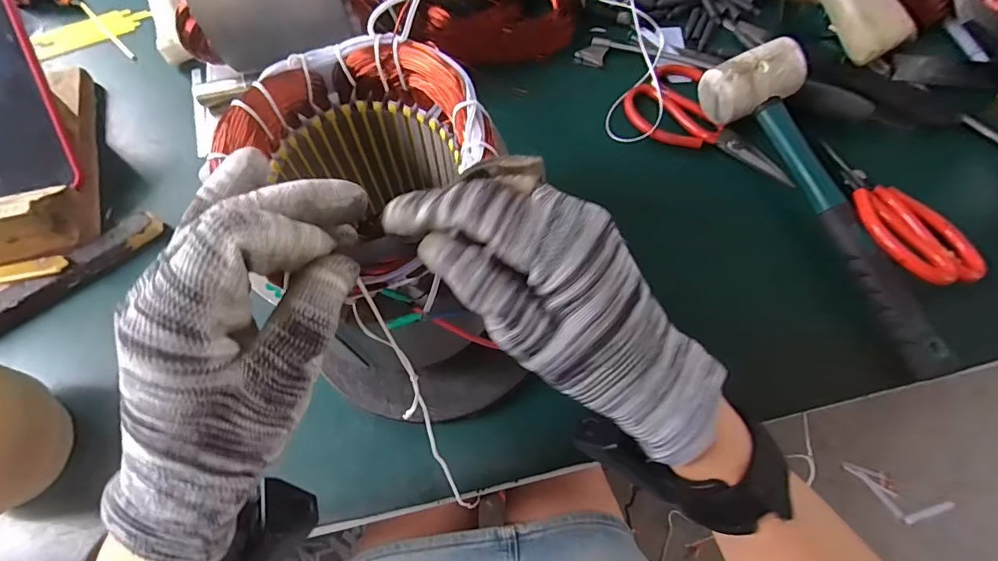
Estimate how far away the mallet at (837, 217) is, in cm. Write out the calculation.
Endpoints: (754, 47), (919, 378)
Physical size ≈ 28.6 cm
Size in pixels = √((919 - 754)² + (378 - 47)²) = 370 px
Focal length ≈ 480 px
Distance from the camera = focal length · physical size / size in pixels = 480 · 28.6 / 370 = 37.1 cm
